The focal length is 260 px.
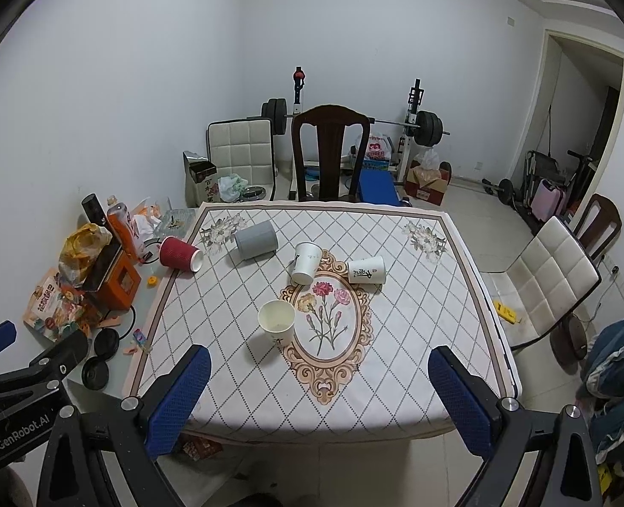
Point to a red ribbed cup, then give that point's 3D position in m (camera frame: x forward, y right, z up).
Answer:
(180, 254), at (0.670, -0.370, 0.002)

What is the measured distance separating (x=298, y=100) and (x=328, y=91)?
302mm

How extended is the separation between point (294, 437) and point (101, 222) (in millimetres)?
757

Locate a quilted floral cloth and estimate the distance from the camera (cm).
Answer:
(406, 366), 51.2 cm

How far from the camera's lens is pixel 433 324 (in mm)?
589

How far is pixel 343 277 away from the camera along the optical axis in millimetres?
704

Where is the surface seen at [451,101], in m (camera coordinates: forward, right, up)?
(2.047, 1.404, 1.579)

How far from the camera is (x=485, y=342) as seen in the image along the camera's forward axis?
536mm

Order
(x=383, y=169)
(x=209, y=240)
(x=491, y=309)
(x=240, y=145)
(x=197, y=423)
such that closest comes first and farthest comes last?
(x=197, y=423), (x=491, y=309), (x=209, y=240), (x=240, y=145), (x=383, y=169)

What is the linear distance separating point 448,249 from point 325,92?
201.6cm

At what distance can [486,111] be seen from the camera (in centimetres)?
203.9

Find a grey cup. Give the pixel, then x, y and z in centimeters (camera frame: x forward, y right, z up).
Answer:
(256, 240), at (72.2, -15.7, 3.8)

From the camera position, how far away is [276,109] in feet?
6.636

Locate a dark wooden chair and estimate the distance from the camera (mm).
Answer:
[329, 154], 1462 mm

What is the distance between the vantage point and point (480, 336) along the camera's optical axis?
1.805ft

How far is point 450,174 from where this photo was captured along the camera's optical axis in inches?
91.52

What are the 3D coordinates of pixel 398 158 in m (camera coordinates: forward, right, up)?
(2.420, 0.875, 0.980)

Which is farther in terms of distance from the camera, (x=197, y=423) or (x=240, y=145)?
(x=240, y=145)

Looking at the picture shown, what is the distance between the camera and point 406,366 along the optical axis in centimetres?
51.4

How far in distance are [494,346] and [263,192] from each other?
1463 mm

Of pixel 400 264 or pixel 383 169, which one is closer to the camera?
pixel 400 264
